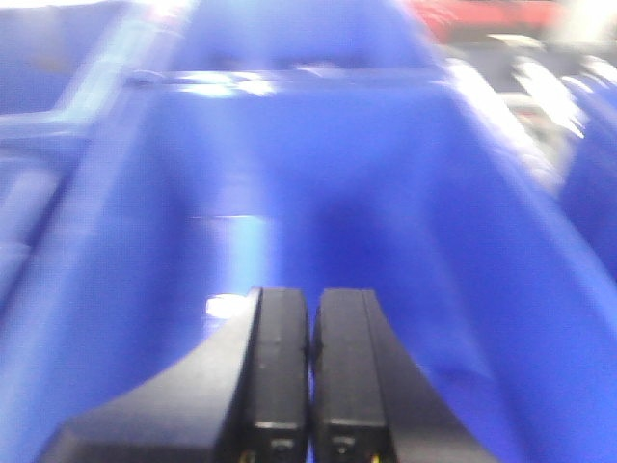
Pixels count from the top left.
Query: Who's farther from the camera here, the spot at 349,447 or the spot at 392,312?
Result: spot at 392,312
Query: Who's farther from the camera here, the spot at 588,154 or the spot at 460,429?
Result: spot at 588,154
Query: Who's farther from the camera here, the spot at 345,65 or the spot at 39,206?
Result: spot at 345,65
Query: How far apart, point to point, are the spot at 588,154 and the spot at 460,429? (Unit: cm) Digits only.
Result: 51.5
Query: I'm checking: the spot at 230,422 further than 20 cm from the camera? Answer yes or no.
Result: No.
